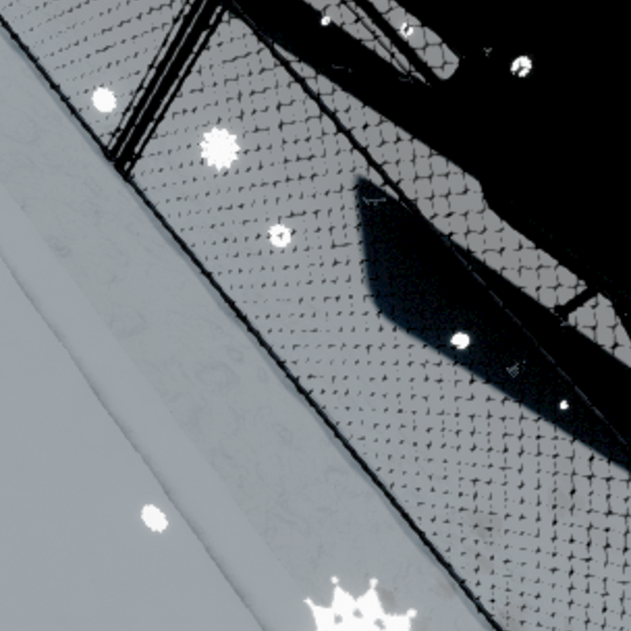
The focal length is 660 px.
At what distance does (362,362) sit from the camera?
592 centimetres

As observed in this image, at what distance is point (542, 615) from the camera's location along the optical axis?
16.6ft

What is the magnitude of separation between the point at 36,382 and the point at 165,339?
1182mm

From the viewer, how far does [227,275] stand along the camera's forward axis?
16.9 feet

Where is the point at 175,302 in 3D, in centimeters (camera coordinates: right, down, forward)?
(-98, -7, 453)

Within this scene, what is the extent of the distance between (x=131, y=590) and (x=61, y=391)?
108cm

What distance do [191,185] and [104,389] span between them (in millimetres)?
2753

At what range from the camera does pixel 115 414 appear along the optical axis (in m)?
3.30

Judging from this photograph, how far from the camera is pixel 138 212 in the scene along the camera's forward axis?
494 centimetres

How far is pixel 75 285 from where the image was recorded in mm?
3715

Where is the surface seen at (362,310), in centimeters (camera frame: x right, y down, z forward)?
(38, 0, 656)

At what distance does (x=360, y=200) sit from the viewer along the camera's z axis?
832cm

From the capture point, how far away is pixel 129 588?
2.70 metres

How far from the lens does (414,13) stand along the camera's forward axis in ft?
33.5

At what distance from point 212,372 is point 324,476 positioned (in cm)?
102

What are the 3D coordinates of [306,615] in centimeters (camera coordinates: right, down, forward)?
(-5, 155, 326)
